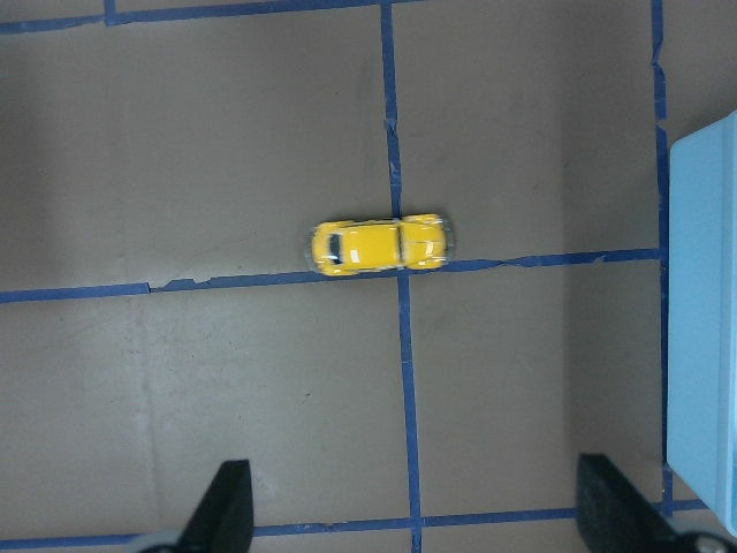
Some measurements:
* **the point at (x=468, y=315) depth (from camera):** 19.1 inches
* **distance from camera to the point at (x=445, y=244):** 18.5 inches
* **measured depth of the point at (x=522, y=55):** 18.3 inches
